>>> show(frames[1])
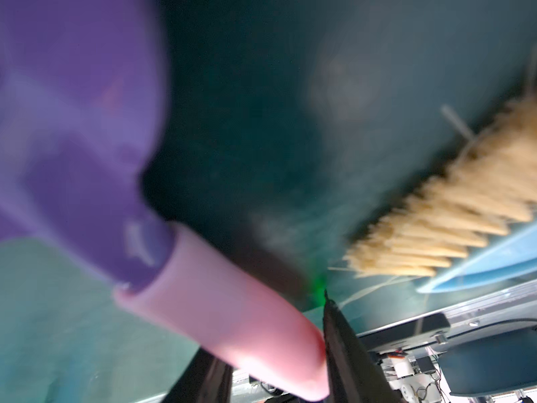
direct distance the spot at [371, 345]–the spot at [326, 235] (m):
0.20
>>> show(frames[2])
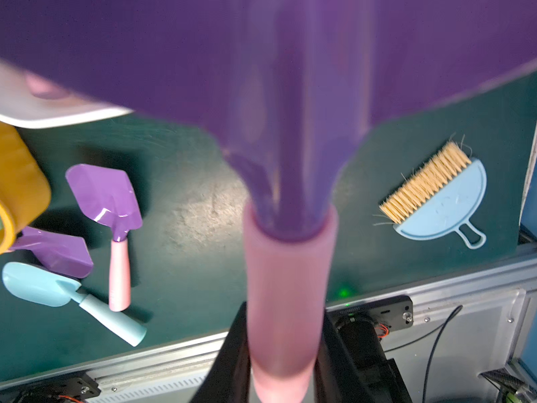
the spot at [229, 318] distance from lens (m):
0.39
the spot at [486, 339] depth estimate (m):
0.43
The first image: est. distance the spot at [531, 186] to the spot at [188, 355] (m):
0.17
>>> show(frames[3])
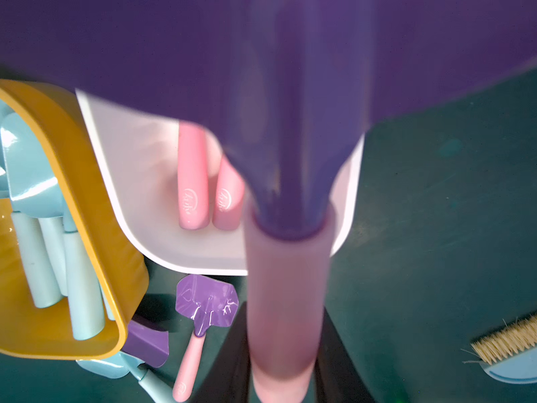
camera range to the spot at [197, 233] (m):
0.19
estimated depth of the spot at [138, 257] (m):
0.24
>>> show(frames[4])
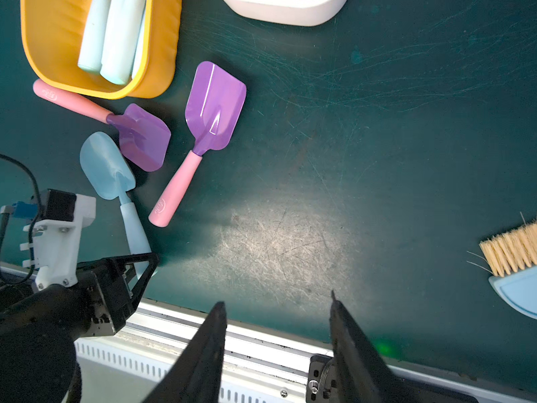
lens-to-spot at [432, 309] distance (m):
0.27
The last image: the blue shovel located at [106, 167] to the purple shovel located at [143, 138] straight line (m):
0.08
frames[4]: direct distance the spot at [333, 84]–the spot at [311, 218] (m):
0.15
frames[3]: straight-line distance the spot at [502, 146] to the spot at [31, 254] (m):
0.45
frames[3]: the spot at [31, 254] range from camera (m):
0.23
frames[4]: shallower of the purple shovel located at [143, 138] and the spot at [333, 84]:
spot at [333, 84]
